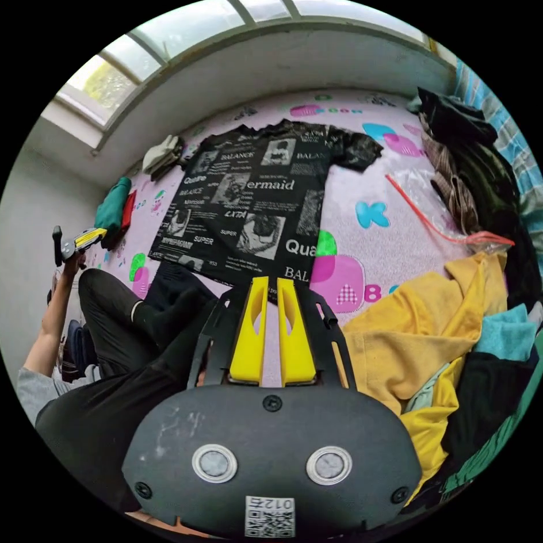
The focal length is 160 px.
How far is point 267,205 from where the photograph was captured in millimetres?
438

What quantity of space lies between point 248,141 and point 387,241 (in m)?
0.618

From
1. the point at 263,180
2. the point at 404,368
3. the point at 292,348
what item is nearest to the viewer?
the point at 292,348

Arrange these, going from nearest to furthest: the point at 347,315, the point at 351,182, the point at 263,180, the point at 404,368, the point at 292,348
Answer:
the point at 292,348 → the point at 404,368 → the point at 347,315 → the point at 351,182 → the point at 263,180

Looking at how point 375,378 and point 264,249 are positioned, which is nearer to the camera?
point 375,378

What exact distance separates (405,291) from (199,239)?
1.888ft

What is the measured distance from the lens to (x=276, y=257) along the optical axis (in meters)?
0.400

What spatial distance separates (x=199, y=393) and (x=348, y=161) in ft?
1.871

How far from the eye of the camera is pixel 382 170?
1.197 ft

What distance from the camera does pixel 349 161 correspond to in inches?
15.33

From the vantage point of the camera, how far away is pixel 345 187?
387mm

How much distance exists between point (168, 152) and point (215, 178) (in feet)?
1.417

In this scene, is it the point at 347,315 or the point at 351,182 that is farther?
the point at 351,182

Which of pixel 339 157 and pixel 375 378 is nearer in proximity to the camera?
pixel 375 378

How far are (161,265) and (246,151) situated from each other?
21.10 inches

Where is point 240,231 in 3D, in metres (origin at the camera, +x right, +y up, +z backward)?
(-0.089, 0.113, -0.444)

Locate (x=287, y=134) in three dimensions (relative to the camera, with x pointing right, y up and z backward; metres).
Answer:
(0.058, 0.510, -0.478)

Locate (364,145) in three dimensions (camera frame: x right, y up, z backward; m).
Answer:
(0.304, 0.415, -0.381)

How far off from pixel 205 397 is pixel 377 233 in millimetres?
434

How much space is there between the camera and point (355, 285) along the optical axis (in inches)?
13.23

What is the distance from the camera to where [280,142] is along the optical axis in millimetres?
478

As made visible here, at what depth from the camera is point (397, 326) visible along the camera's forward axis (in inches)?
9.13

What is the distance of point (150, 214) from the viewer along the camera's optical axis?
64.3 cm
